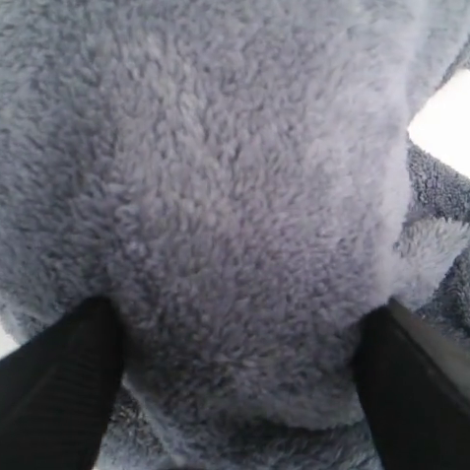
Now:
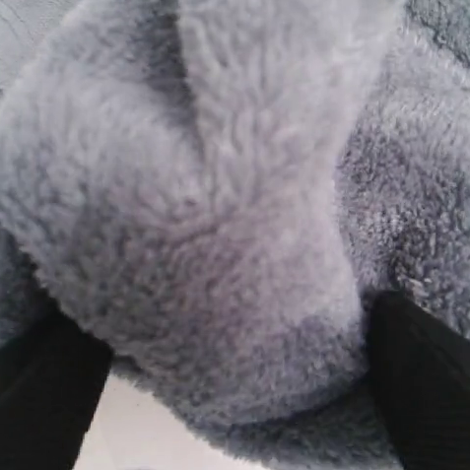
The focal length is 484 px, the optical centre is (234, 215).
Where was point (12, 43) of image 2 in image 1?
out of view
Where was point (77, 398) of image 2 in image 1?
on the gripper
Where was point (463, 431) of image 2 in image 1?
on the gripper
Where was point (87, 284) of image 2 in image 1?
moved
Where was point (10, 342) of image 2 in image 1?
on the gripper
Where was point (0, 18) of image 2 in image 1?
out of view
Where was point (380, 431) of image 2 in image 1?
moved
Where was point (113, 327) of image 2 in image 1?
moved
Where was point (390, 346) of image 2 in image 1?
on the gripper
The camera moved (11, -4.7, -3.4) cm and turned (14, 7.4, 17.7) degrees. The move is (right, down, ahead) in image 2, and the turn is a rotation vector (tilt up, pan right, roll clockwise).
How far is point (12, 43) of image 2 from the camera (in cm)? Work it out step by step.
Same point in image 1: out of view, so can't triangulate
Estimated depth ≈ 22.5 cm
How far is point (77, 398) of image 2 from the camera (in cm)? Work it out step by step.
Same point in image 1: it moves with the camera, so can't triangulate
Estimated depth ≈ 10.0 cm
